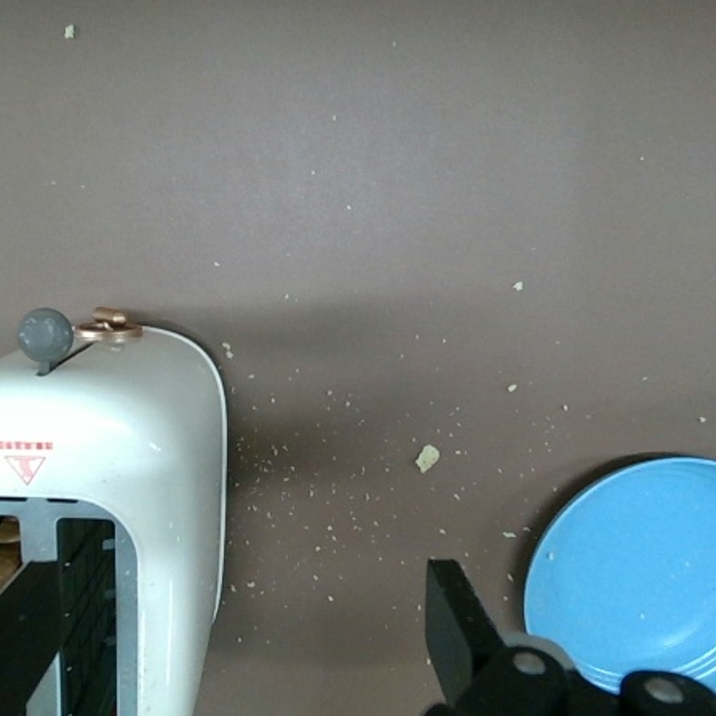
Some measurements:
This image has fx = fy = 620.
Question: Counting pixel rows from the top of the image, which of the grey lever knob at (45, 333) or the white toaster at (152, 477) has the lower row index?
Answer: The grey lever knob.

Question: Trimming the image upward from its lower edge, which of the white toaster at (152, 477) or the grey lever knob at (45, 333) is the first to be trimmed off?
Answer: The white toaster.

